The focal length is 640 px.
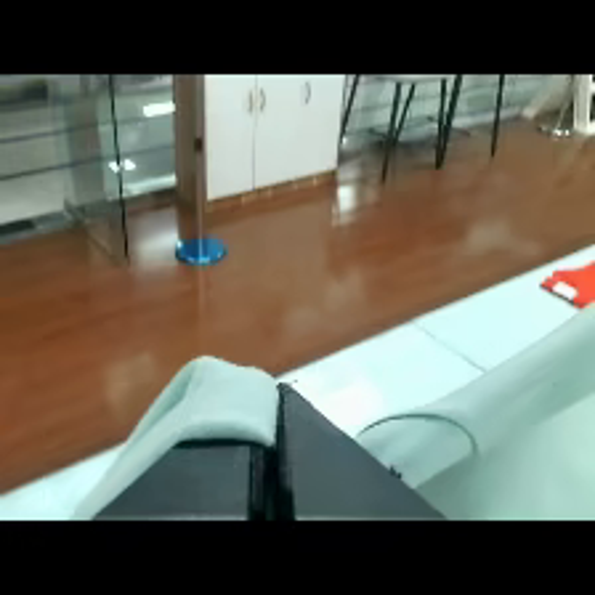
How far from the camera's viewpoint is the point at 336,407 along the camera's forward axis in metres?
1.00

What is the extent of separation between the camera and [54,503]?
0.83 m

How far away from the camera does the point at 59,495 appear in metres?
0.84
